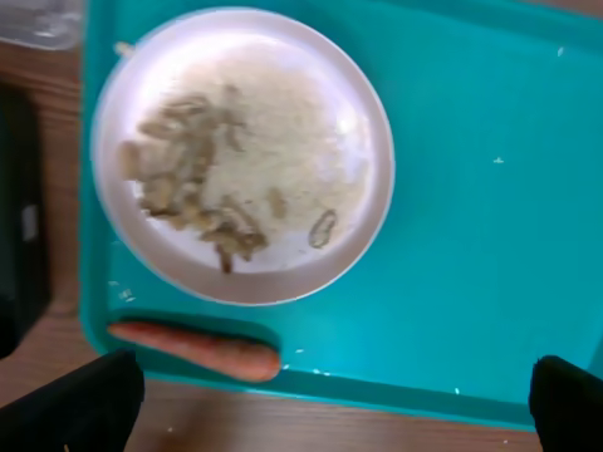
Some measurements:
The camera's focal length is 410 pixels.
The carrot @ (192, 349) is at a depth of 30 cm.
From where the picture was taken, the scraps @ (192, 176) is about 27 cm away.
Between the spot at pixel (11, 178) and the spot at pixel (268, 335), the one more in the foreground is the spot at pixel (11, 178).
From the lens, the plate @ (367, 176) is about 27 cm away.
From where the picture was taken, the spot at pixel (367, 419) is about 34 cm away.
